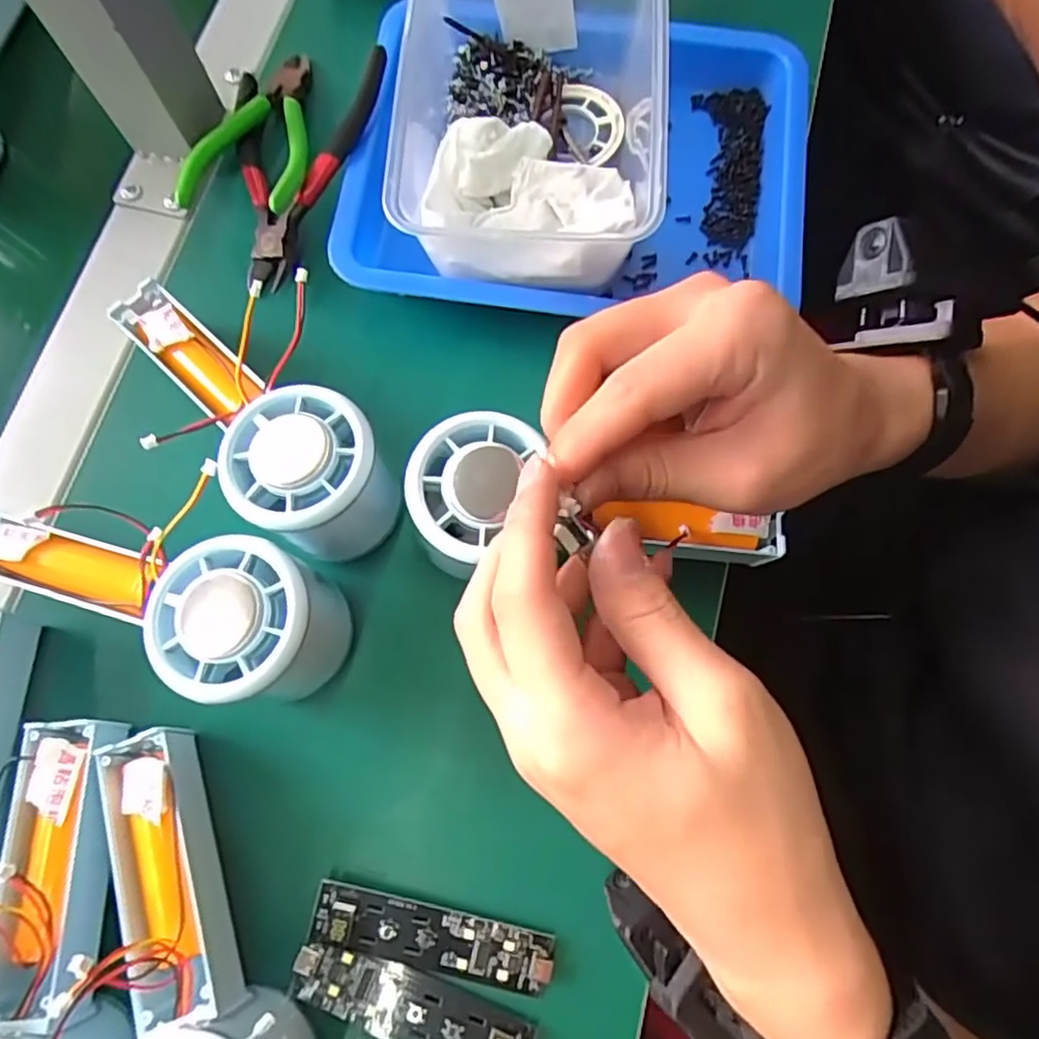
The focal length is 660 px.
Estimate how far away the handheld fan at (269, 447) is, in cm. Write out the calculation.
Edge pixels: (108, 314), (400, 491)
True size ≈ 14.3 cm
Size in the image = √((400 − 108)² + (491 − 314)²) = 341 px
Depth = focal length × true size / size in the image = 660 × 14.3 / 341 = 27.7 cm
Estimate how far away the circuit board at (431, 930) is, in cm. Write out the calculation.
Edge pixels: (314, 909), (553, 968)
True size ≈ 9.4 cm
Size in the image = √((553 − 314)² + (968 − 909)²) = 246 px
Depth = focal length × true size / size in the image = 660 × 9.4 / 246 = 25.2 cm
